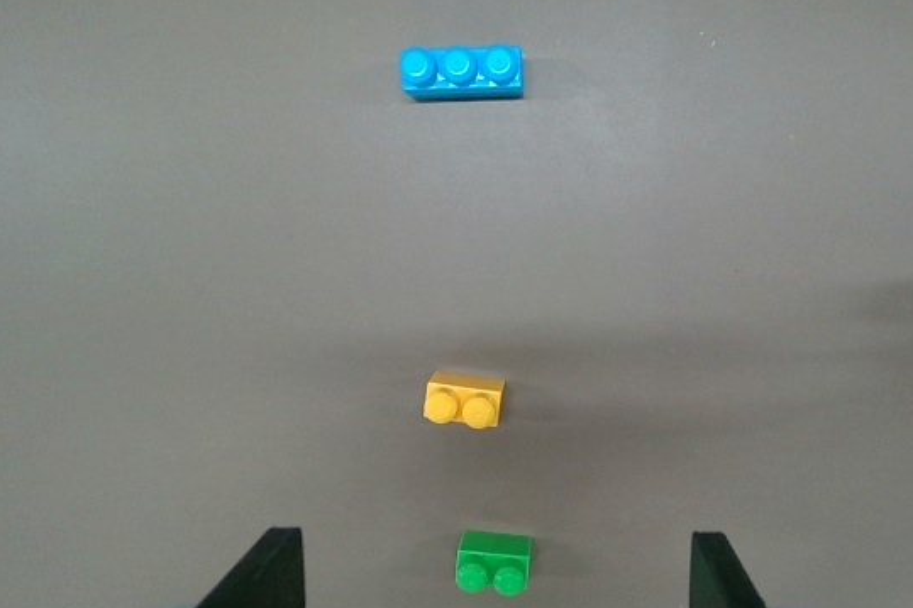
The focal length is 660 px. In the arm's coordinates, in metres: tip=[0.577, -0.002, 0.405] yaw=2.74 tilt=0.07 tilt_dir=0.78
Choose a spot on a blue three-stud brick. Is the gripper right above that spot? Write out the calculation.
Blue three-stud brick: pixel (459, 73)
Spot straight below the gripper: (543, 295)
Error right in the image ≈ -0.060 m
Error up in the image ≈ 0.181 m
Image right, in the arm's axes = (cos(yaw), sin(yaw)) = (cos(2.74), sin(2.74)) = (-0.920, 0.391)
Image up, in the arm's axes = (-sin(yaw), cos(yaw)) = (-0.391, -0.920)
Move = error right × image right + error up × image up = -0.060 × (-0.920, 0.391) + 0.181 × (-0.391, -0.920) = (-0.016, -0.190) m
Goal = tip + move = (0.577, -0.002) + (-0.016, -0.190) = (0.561, -0.192) m
Distance to move = √((-0.016)² + (-0.190)²) = 0.191 m
Lined up (within 0.02 m)? 0.191 ≥ 0.02, so no
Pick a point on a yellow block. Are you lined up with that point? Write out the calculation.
Yellow block: pixel (456, 398)
Spot straight below the gripper: (543, 295)
Error right in the image ≈ -0.072 m
Error up in the image ≈ -0.078 m
Image right, in the arm's axes = (cos(yaw), sin(yaw)) = (cos(2.74), sin(2.74)) = (-0.920, 0.391)
Image up, in the arm's axes = (-sin(yaw), cos(yaw)) = (-0.391, -0.920)
Move = error right × image right + error up × image up = -0.072 × (-0.920, 0.391) + (-0.078) × (-0.391, -0.920) = (0.097, 0.044) m
Goal = tip + move = (0.577, -0.002) + (0.097, 0.044) = (0.674, 0.042) m
Distance to move = √(0.097² + 0.044²) = 0.107 m
Lined up (within 0.02 m)? 0.107 ≥ 0.02, so no
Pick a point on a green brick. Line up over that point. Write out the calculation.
Green brick: pixel (493, 559)
Spot straight below the gripper: (543, 295)
Error right in the image ≈ -0.046 m
Error up in the image ≈ -0.224 m
Image right, in the arm's axes = (cos(yaw), sin(yaw)) = (cos(2.74), sin(2.74)) = (-0.920, 0.391)
Image up, in the arm's axes = (-sin(yaw), cos(yaw)) = (-0.391, -0.920)
Move = error right × image right + error up × image up = -0.046 × (-0.920, 0.391) + (-0.224) × (-0.391, -0.920) = (0.130, 0.188) m
Goal = tip + move = (0.577, -0.002) + (0.130, 0.188) = (0.707, 0.186) m
Distance to move = √(0.130² + 0.188²) = 0.229 m
Already lined up (within 0.02 m)? 0.229 ≥ 0.02, so no
